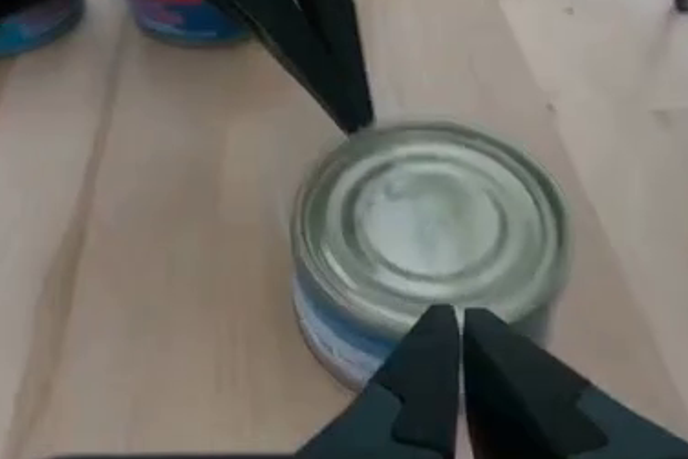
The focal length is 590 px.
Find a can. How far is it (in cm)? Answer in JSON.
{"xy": [429, 213], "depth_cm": 16.6}
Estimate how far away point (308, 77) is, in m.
0.17
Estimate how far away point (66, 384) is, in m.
0.18
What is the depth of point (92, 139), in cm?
24.1
